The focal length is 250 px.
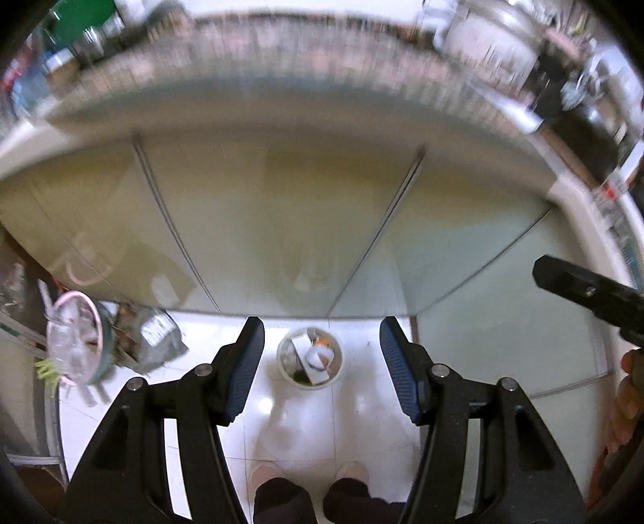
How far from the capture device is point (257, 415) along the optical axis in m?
0.64

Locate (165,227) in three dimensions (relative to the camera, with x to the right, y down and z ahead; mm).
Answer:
(-258, -53, 345)

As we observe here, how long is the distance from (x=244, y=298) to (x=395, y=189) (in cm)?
49.5

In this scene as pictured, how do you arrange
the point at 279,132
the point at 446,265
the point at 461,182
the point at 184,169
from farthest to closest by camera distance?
1. the point at 446,265
2. the point at 461,182
3. the point at 184,169
4. the point at 279,132

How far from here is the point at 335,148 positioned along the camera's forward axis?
9.61 inches

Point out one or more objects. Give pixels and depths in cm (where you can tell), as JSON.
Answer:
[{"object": "grey crumpled bag", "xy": [155, 341], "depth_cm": 62.5}, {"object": "pink-rimmed bowl", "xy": [75, 343]}, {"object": "blurred worktop", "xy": [282, 101], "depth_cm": 17.9}, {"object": "round white bin", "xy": [311, 363], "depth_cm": 63.5}, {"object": "white tiled floor", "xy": [229, 445], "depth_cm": 56.9}]

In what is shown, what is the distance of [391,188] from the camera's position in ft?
0.98

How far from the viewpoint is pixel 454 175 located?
27.2 centimetres

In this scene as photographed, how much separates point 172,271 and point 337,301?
43.0cm

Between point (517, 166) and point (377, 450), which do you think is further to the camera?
point (377, 450)

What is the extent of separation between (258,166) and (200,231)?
17.2 centimetres

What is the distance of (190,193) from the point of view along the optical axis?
28.8 centimetres

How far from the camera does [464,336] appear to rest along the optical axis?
56.5 centimetres

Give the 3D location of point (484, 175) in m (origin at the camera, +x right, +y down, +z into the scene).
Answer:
(0.215, -0.112, 0.266)

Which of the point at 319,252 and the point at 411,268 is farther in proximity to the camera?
the point at 411,268

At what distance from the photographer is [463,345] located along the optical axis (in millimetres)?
563

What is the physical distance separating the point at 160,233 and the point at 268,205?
211 millimetres

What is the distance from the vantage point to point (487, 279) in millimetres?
502
